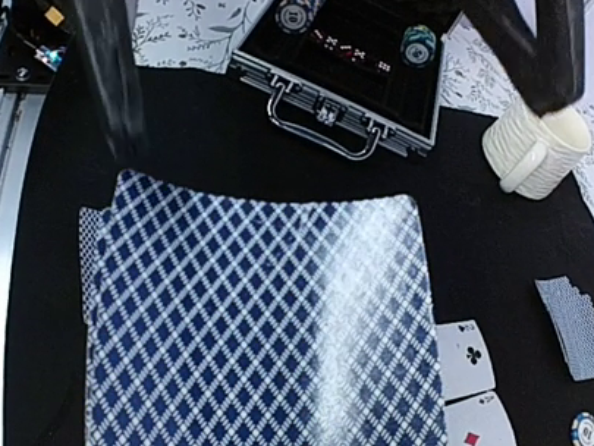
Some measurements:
- From the camera, how far is the surface at (107, 71) (millimeters)? Answer in JSON.
- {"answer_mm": 74}
- From the camera, how far is the surface at (289, 307) (millimeters)? Answer in JSON.
- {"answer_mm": 80}
- From the camera, how far is the surface at (559, 363) (millimeters)? Answer in JSON.
- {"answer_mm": 401}
